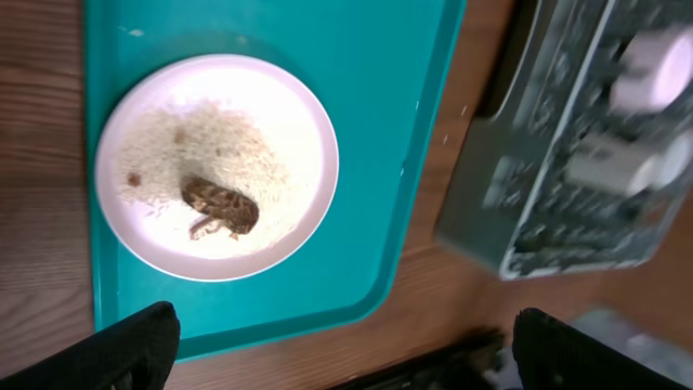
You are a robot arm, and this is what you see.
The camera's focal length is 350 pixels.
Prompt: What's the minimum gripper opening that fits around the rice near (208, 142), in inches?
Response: 6.2 inches

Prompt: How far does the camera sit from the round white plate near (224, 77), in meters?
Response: 0.258 meters

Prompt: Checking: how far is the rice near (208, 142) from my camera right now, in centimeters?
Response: 26.5 centimeters

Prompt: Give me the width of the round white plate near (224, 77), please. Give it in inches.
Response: 7.3 inches

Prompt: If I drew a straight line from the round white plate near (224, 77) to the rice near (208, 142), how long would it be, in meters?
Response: 0.050 meters

